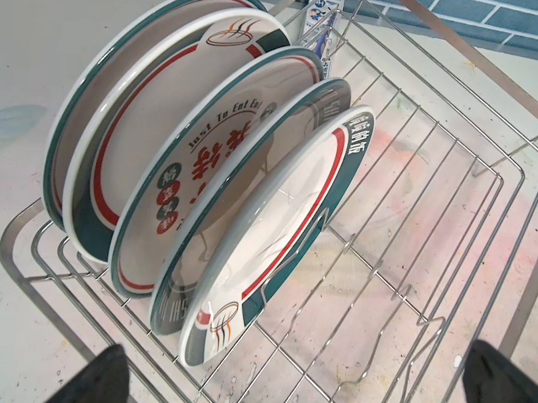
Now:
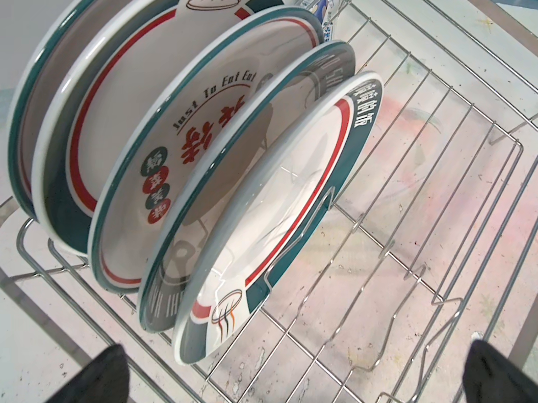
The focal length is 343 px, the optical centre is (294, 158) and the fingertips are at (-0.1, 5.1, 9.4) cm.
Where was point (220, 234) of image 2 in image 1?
[226, 247]
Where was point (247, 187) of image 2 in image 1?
[250, 205]
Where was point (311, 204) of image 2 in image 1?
[306, 224]
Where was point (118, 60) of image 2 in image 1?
[144, 87]
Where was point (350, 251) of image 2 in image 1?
[340, 272]
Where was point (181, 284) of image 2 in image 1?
[182, 293]
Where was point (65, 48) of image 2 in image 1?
[104, 74]
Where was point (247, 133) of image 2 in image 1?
[256, 153]
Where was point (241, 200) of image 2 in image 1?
[245, 217]
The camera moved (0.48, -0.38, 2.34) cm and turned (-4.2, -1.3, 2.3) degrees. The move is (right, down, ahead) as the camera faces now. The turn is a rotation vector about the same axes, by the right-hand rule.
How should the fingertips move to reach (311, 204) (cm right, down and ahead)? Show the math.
In image 1: (306, 224)
Lens distortion: small
Without the rotation = (306, 224) rotated by (4.2, 1.3, -2.3) degrees = (316, 198)
Parallax in y = 198 - 204 = -6 px, too small to triangulate
Depth by eye ≈ 29.1 cm
Right of the camera ≈ 1.5 cm
Down from the camera ≈ 3.6 cm
Offset = (right, down, depth) - fingertips = (1.5, 3.6, 29.1) - (-0.1, 5.1, 9.4) = (1.6, -1.5, 19.7) cm
Would the fingertips close on that exact spot? no
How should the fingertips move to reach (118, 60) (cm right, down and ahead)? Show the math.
In image 1: (144, 87)
Lens distortion: small
Without the rotation = (144, 87) rotated by (4.2, 1.3, -2.3) degrees = (147, 67)
Parallax in x = 147 - 118 = 29 px
Pixels from centre = 147 - 294 = -147 px
Depth = (focal length · move right - pixels from centre · move ahead) / parallax = (343 · 0.48 - (-147) · 2.34) / 29 = (164.64 - (-343.98)) / 29 = 508.62 / 29 = 17.5 cm
Right of the camera ≈ -8.9 cm
Down from the camera ≈ -4.7 cm
Offset = (right, down, depth) - fingertips = (-8.9, -4.7, 17.5) - (-0.1, 5.1, 9.4) = (-8.8, -9.8, 8.1) cm
Would the fingertips close on that exact spot? no
